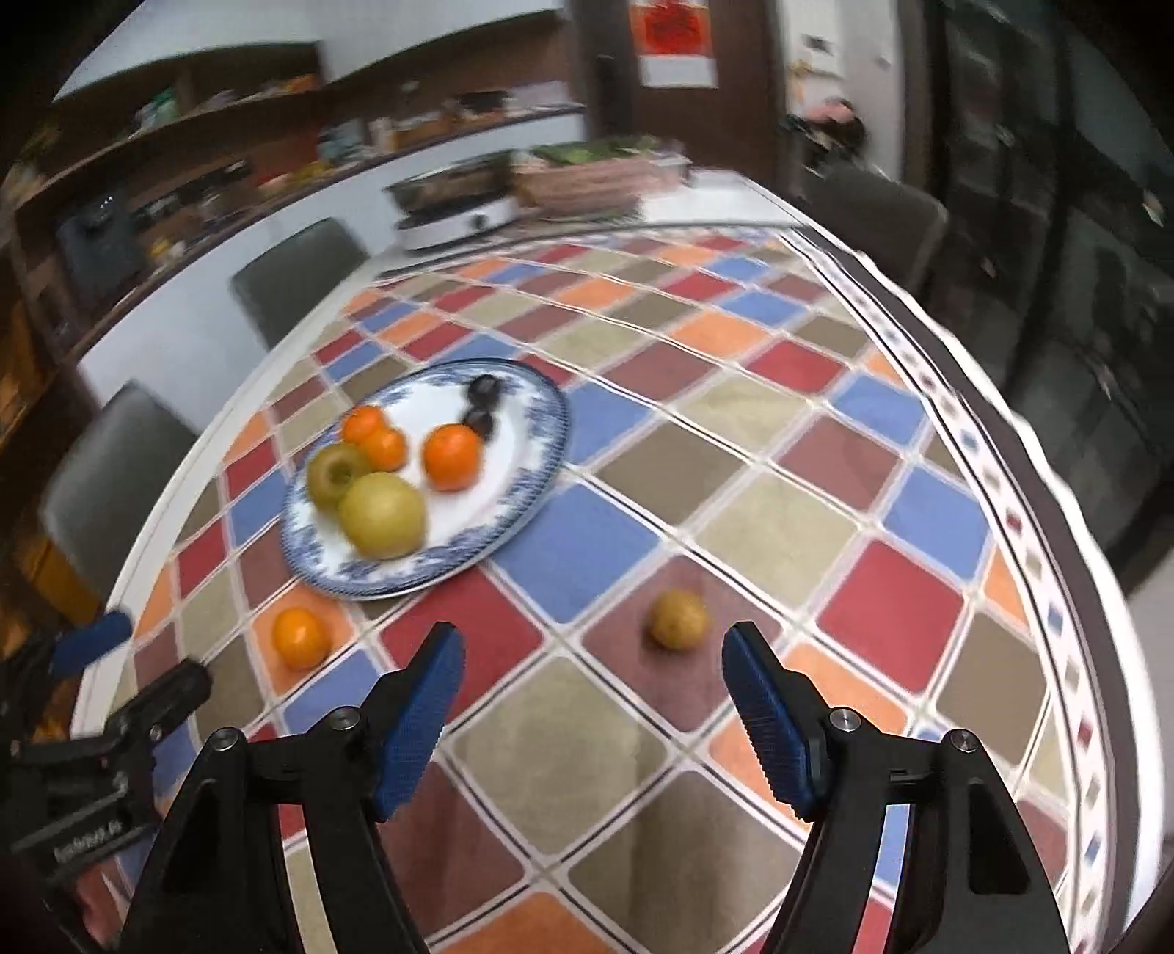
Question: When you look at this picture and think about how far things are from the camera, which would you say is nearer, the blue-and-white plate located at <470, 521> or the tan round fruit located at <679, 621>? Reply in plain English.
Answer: Comparing how far the blue-and-white plate located at <470, 521> and the tan round fruit located at <679, 621> are from the camera, the nearer is the tan round fruit.

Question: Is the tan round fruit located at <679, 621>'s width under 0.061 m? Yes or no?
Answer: Yes

